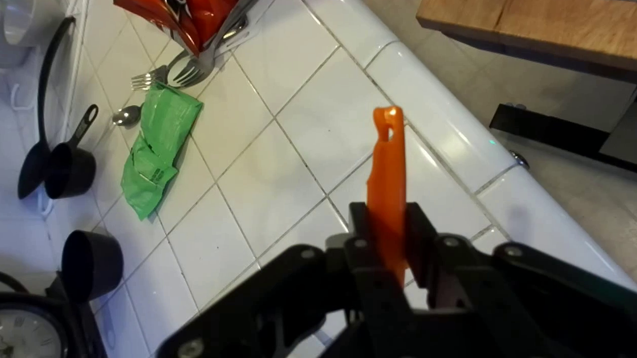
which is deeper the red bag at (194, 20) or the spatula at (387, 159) The red bag.
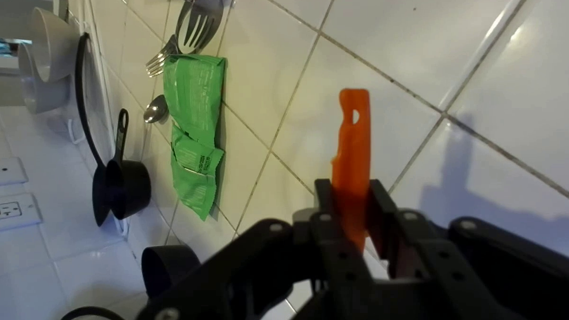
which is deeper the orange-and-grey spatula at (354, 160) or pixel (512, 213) Pixel (512, 213).
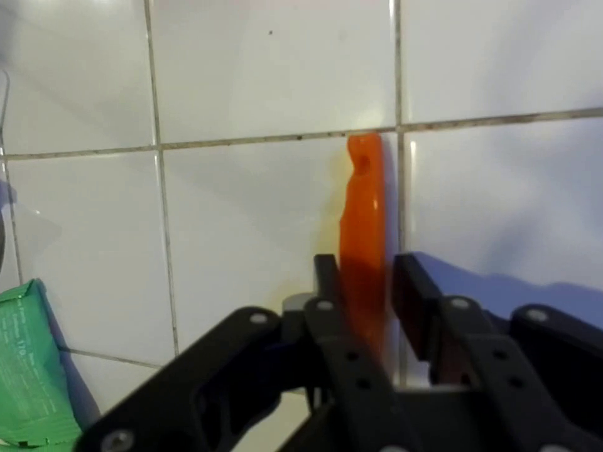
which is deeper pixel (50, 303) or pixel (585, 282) Pixel (50, 303).
